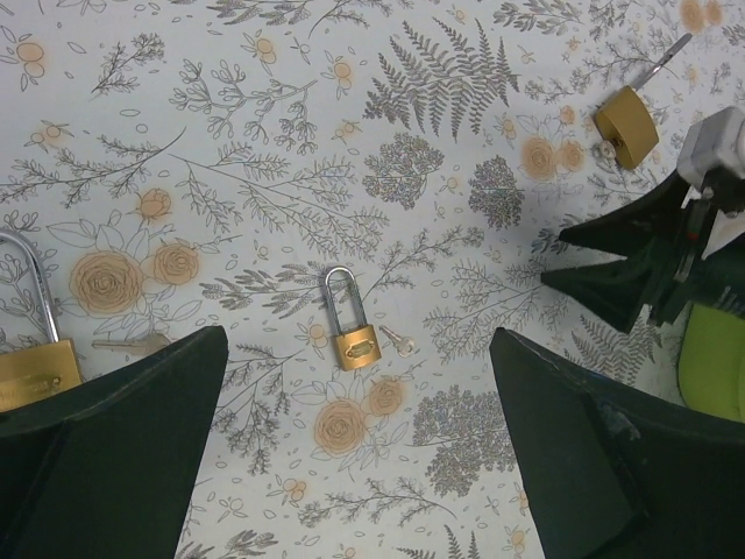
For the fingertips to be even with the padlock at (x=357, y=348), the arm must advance 9.0 cm.
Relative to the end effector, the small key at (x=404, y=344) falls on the right.
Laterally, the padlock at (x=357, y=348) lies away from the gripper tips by 0.3 cm left.
